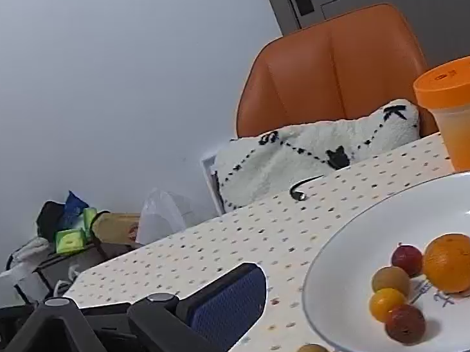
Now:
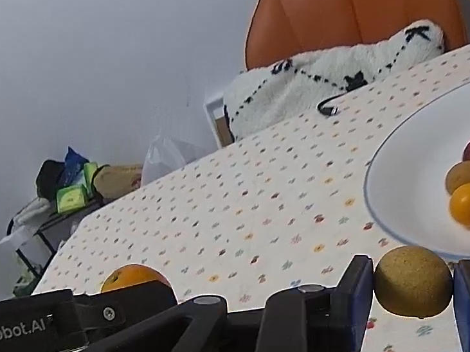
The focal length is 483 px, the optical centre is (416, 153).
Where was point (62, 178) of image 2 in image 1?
[61, 221]
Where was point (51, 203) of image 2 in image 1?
[50, 244]
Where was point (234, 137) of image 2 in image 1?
[223, 202]
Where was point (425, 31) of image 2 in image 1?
[402, 111]
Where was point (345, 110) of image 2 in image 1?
[313, 197]
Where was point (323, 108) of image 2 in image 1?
[294, 192]
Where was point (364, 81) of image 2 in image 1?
[344, 156]
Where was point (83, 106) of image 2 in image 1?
[85, 153]
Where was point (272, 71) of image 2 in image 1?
[260, 142]
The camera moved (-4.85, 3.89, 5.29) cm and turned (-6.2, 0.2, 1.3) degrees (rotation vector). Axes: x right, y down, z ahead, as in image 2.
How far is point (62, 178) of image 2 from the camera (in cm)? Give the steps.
Match in image 1: (61, 221)
Lens distortion: too large to triangulate
Depth by eye ≈ 151.4 cm
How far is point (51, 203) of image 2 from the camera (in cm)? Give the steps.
Match in image 1: (50, 244)
Lens distortion: too large to triangulate
Depth by eye ≈ 151.9 cm
